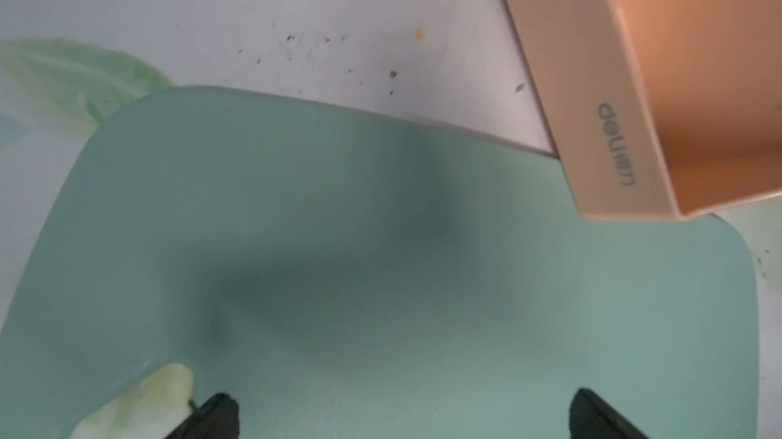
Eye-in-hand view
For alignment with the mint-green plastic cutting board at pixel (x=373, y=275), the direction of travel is left.
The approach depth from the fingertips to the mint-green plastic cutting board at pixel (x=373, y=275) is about 4.6 cm.
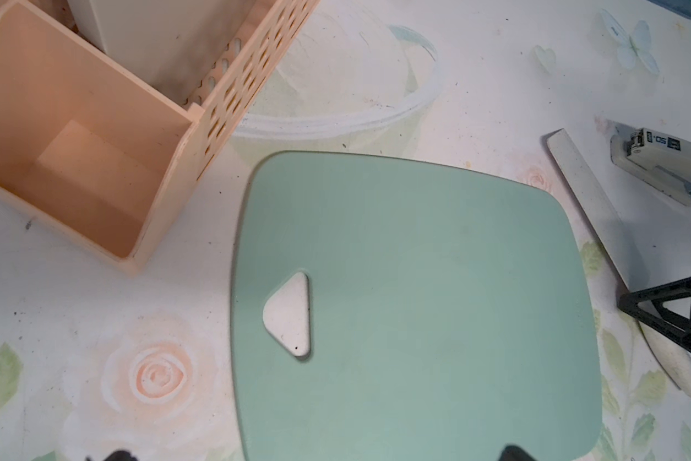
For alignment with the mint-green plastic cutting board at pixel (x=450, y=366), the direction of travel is right.
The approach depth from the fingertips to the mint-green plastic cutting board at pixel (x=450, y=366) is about 15.6 cm.
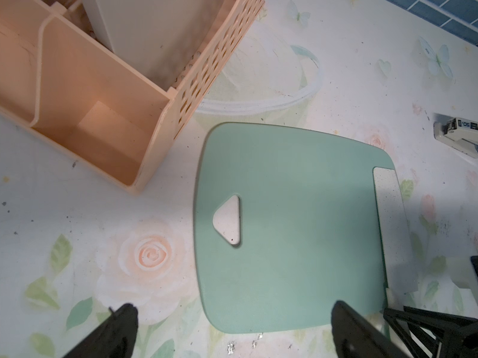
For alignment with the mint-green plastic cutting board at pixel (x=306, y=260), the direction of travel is right.
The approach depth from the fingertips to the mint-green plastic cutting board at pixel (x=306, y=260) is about 13.2 cm.
